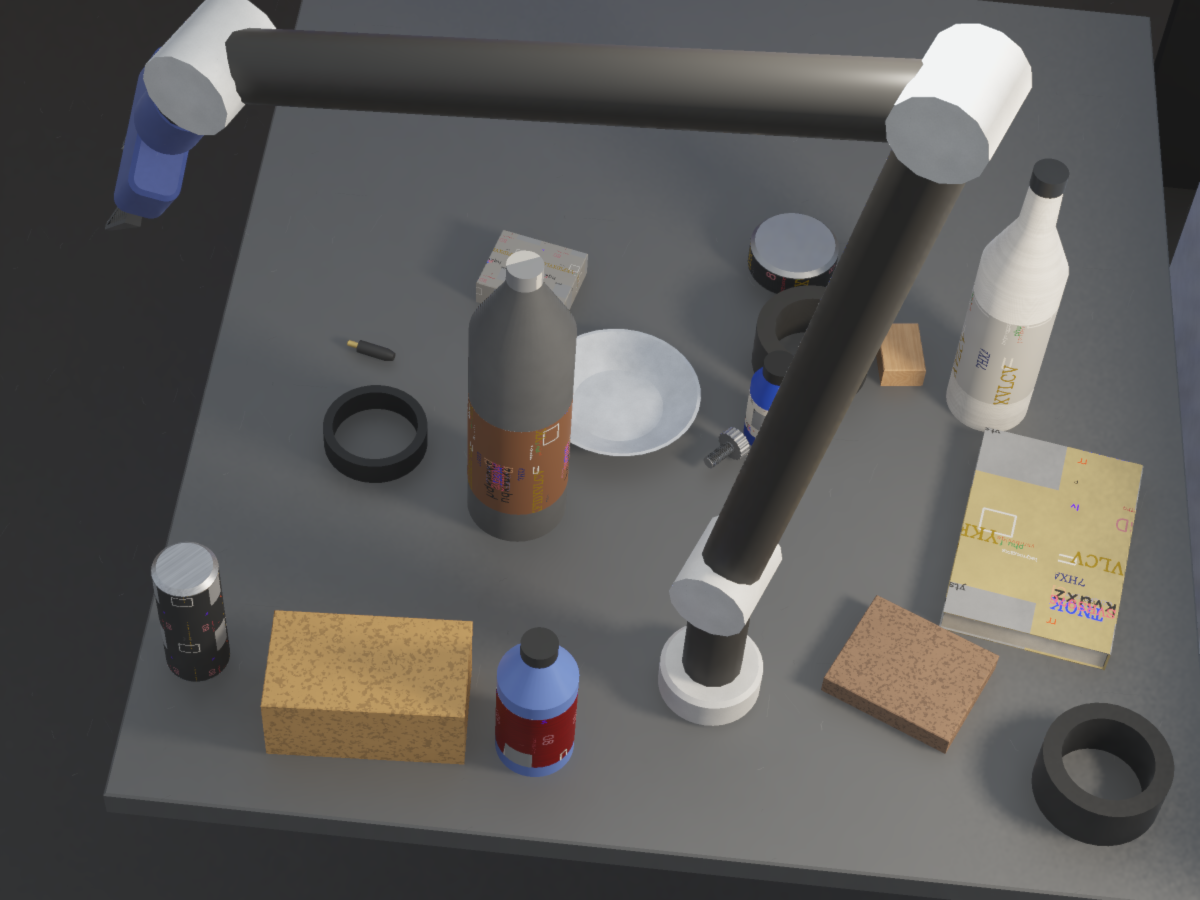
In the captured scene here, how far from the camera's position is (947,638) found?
2017 mm

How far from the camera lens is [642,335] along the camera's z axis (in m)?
2.203

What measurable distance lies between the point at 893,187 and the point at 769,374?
2.101 ft

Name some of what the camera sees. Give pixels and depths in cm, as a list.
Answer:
- book (1043,548): 207.4 cm

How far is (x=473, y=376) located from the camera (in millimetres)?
1941

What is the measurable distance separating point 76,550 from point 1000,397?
54.54 inches

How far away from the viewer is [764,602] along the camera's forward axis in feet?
6.744

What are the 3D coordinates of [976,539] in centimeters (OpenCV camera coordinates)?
(32.9, 7.8, 207.6)

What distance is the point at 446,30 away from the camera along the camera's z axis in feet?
8.132

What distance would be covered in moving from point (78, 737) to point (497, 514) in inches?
40.62

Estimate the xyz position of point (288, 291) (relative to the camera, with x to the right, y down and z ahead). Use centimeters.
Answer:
(-29.4, -15.0, 224.7)

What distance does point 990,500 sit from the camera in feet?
6.901

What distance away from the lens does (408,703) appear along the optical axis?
1.889 m

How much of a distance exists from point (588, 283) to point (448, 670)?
507mm

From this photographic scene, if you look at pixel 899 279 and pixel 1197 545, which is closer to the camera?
pixel 899 279

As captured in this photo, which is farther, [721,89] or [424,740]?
[424,740]

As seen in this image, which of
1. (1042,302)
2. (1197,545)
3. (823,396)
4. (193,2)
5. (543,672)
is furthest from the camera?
(193,2)

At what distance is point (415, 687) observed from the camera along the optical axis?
1.898 meters
